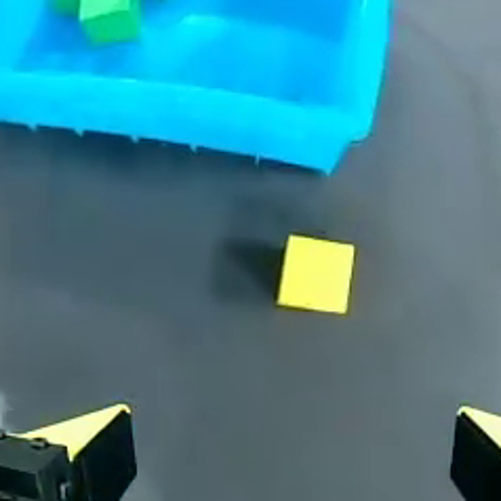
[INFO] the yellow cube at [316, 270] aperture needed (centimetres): 3
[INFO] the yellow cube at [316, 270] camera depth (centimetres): 20
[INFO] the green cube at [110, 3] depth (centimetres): 20
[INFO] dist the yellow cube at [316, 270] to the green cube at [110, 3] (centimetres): 19
